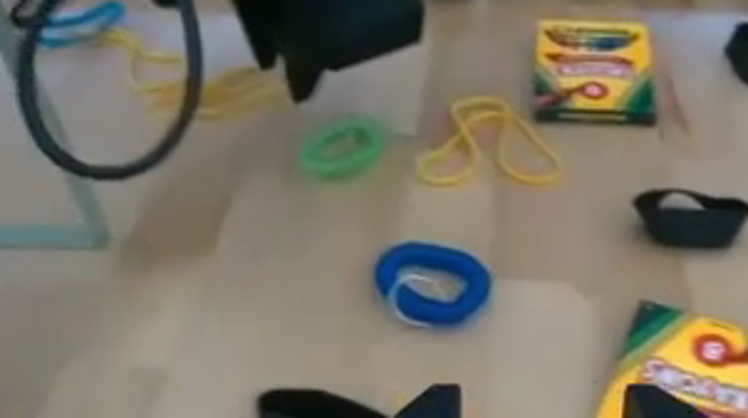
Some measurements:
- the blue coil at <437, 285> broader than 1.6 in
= yes
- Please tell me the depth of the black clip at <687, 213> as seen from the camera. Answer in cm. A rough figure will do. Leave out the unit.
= 39
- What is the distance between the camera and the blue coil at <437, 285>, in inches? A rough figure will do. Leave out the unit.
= 15
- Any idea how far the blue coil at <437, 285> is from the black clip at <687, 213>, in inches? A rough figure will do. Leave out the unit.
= 5
